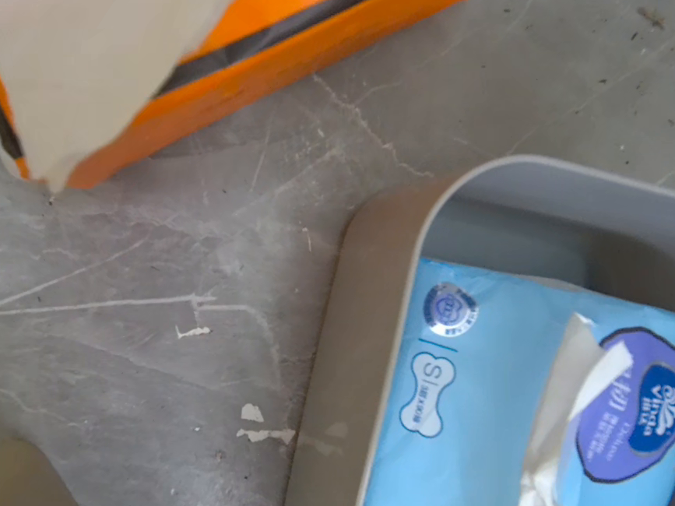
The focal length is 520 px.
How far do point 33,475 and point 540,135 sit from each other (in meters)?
0.231

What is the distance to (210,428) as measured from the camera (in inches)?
7.88

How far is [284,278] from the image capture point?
0.204 meters

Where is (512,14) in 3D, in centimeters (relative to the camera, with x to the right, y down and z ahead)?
(6.4, -8.3, 21.9)

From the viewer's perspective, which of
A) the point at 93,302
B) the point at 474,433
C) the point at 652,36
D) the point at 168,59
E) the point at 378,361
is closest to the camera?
the point at 168,59

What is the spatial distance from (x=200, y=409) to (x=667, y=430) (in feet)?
0.518

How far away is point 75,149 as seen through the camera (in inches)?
2.91

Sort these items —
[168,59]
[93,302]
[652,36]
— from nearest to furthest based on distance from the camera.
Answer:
[168,59] < [93,302] < [652,36]

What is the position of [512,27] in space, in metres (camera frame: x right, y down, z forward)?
(0.064, -0.079, 0.220)

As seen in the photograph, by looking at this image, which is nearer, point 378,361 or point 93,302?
point 378,361

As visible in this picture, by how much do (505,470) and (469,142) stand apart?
117 millimetres

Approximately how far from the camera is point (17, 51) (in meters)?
0.084

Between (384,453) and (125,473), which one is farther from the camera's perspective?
(125,473)

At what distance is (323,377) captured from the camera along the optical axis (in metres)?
0.185

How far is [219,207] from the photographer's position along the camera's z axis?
0.197m

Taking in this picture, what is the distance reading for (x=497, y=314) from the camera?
0.157 m

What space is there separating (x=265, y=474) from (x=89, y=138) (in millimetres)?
167

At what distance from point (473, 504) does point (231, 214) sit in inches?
4.90

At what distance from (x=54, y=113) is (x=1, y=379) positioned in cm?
15.0

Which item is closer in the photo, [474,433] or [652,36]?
[474,433]

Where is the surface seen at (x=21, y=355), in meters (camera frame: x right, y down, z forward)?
(-0.122, 0.037, 0.183)

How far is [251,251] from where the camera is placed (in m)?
0.201

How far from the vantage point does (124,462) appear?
0.633 ft
